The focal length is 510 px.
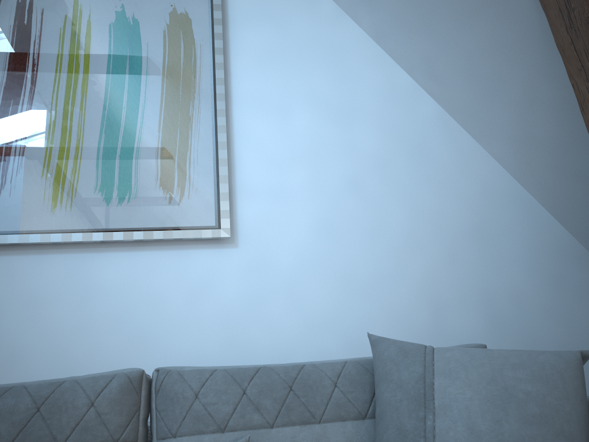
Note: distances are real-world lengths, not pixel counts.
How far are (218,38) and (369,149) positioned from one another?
2.64 feet

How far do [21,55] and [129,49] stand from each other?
0.41 meters

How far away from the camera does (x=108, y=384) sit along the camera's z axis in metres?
1.24

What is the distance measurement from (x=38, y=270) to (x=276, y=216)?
909 mm

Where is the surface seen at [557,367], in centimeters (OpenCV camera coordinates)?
(58, 32, 112)

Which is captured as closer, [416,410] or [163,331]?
[416,410]

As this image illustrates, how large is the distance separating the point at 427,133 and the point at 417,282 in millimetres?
679

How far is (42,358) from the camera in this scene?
1.78 metres

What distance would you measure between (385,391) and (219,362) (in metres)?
0.85

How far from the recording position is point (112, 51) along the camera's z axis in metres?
2.10

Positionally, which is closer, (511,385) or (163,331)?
(511,385)

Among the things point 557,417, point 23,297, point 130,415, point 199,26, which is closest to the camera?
point 557,417

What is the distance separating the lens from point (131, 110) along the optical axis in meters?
2.04

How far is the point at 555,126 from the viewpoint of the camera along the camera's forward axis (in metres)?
1.94

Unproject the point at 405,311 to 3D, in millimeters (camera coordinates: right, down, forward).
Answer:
(449, 363, 2056)

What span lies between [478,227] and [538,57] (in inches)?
28.9

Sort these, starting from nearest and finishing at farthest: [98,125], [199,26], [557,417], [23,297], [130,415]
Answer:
[557,417] → [130,415] → [23,297] → [98,125] → [199,26]

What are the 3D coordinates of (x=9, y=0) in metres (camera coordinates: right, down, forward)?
(-1.16, -0.90, 2.08)

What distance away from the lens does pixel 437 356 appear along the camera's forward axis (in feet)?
3.91

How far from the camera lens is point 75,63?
2.06 metres

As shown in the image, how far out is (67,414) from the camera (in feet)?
3.85

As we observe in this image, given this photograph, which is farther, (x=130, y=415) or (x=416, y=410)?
(x=130, y=415)

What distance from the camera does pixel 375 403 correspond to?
1.24m
